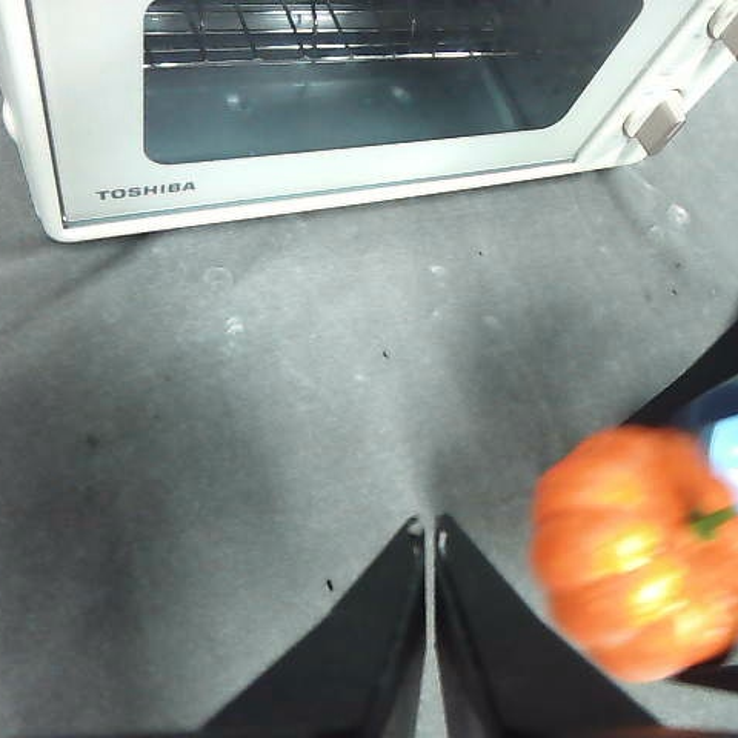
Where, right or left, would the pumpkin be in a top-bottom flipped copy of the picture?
Right.
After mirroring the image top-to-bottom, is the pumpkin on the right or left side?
Right.
